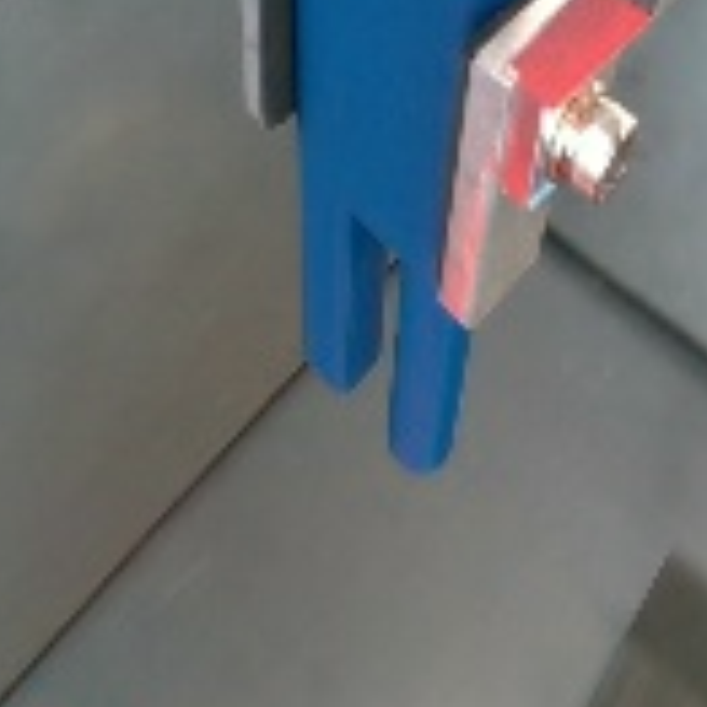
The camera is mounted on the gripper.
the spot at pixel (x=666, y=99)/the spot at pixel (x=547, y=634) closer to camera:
The spot at pixel (x=547, y=634).
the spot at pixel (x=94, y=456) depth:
0.423 m.
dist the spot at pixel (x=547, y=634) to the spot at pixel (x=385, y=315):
0.172 m.
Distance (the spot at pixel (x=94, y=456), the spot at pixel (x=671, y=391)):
0.326 m.
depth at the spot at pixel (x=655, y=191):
0.513 m.
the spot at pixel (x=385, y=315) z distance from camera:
0.521 m.
